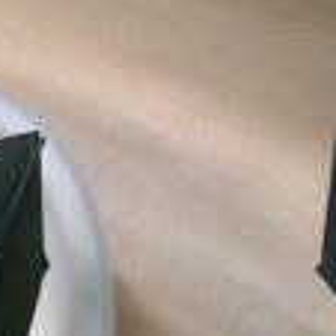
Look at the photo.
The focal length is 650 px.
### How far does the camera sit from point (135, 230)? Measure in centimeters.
16.9 cm

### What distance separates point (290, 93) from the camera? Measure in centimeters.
18.1 cm

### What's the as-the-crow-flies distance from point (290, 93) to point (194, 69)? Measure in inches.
1.1 in

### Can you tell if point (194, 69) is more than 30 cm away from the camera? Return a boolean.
false

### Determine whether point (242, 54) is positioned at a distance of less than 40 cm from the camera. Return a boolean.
true

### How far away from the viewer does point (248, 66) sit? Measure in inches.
7.4 in

